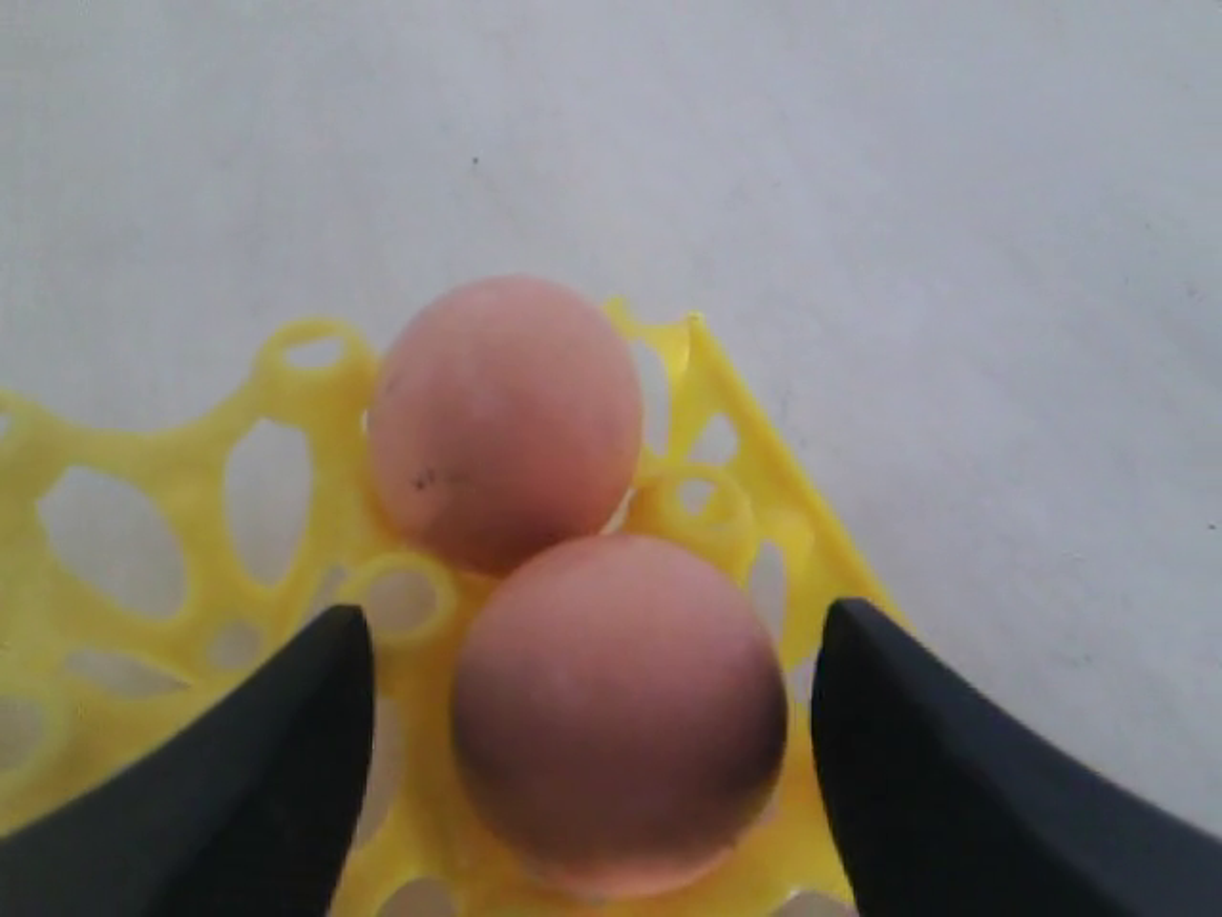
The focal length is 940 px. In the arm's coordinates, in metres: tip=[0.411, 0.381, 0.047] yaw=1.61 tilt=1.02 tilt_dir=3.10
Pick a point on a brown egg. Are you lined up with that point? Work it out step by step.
Brown egg: at (617, 698)
Spot straight below the gripper: (604, 669)
Offset right in the image ≈ 0.000 m
Offset up in the image ≈ -0.009 m
Image right, in the arm's axes = (cos(yaw), sin(yaw)) = (cos(1.61), sin(1.61)) = (-0.039, 0.999)
Image up, in the arm's axes = (-sin(yaw), cos(yaw)) = (-0.999, -0.039)
Move = offset right * image right + offset up * image up = 0.000 * (-0.039, 0.999) + (-0.009) * (-0.999, -0.039) = (0.009, 0.000) m
Target = tip + move = (0.411, 0.381) + (0.009, 0.000) = (0.420, 0.381) m
Length of the move = sqrt(0.009^2 + 0.000^2) = 0.009 m
Lined up (within 0.02 m)? 0.009 < 0.02, so yes
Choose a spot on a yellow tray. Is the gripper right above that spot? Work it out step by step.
Yellow tray: at (69, 726)
Spot straight below the gripper: (604, 669)
Offset right in the image ≈ -0.070 m
Offset up in the image ≈ -0.002 m
Image right, in the arm's axes = (cos(yaw), sin(yaw)) = (cos(1.61), sin(1.61)) = (-0.039, 0.999)
Image up, in the arm's axes = (-sin(yaw), cos(yaw)) = (-0.999, -0.039)
Move = offset right * image right + offset up * image up = -0.070 * (-0.039, 0.999) + (-0.002) * (-0.999, -0.039) = (0.005, -0.070) m
Target = tip + move = (0.411, 0.381) + (0.005, -0.070) = (0.416, 0.311) m
Length of the move = sqrt(0.005^2 + (-0.070)^2) = 0.070 m
Lined up (within 0.02 m)? 0.070 >= 0.02, so no
